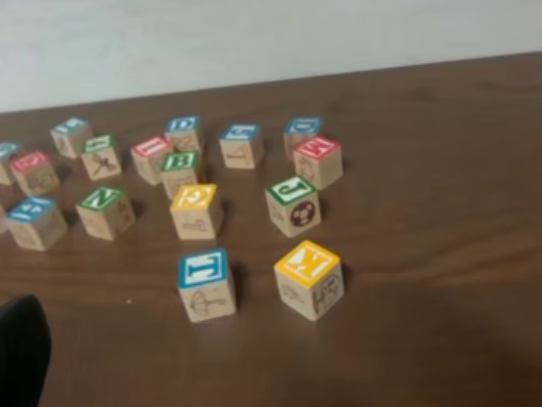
Relative to the gripper, how far over to the left or right is the yellow block seen at x=311, y=261? Give it in millimetres. A rough figure will do.
11mm to the right.
Forward gap along the gripper's axis between gripper tips and the yellow block seen at x=311, y=261? Give it in millimetres. A rough figure will do.
Roughly 177mm.
